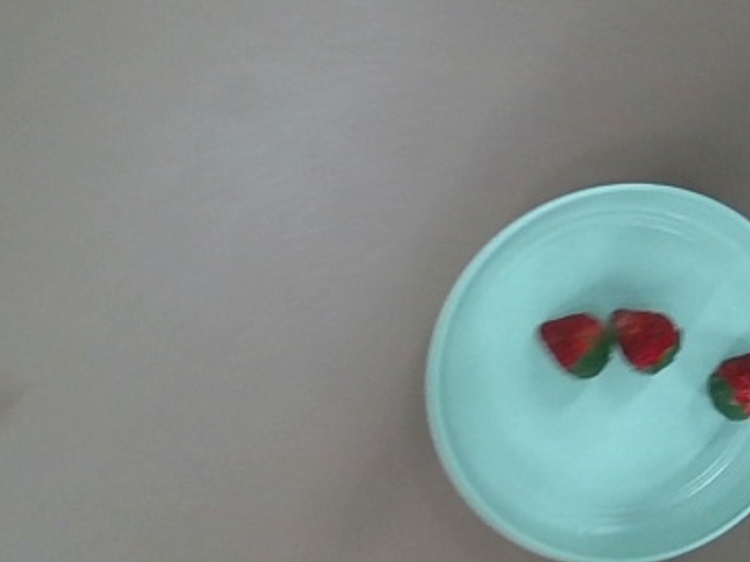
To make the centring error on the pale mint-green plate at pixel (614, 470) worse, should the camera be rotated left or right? left
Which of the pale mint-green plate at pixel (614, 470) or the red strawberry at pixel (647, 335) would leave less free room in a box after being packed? the pale mint-green plate
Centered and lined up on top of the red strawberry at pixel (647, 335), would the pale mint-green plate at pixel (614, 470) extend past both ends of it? yes
